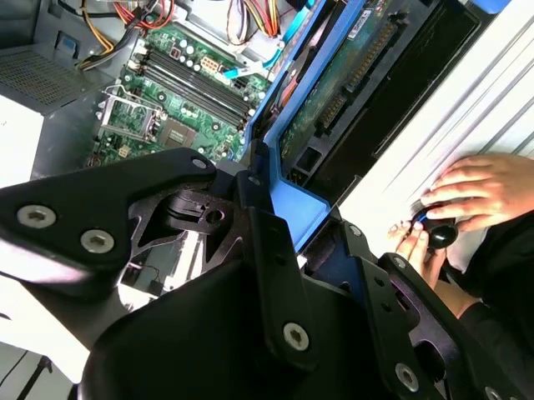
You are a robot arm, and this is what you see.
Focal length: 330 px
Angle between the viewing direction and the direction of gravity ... 31°
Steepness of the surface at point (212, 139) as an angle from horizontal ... 2°
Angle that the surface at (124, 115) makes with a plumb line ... 88°
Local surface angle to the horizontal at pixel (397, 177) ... 0°
